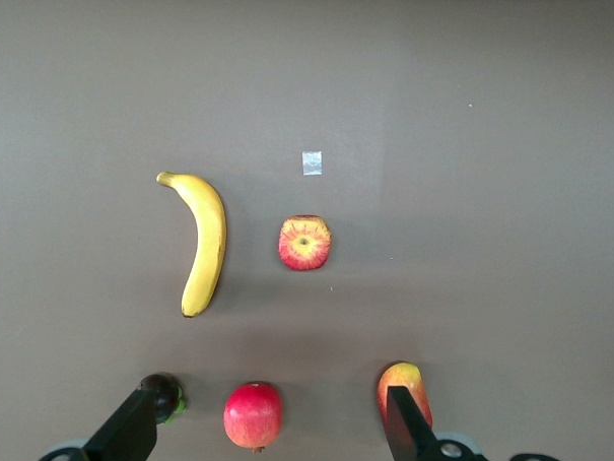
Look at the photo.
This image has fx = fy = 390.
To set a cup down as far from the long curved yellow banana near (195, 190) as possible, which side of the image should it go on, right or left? right
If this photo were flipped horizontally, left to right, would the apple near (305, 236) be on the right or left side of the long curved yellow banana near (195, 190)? left
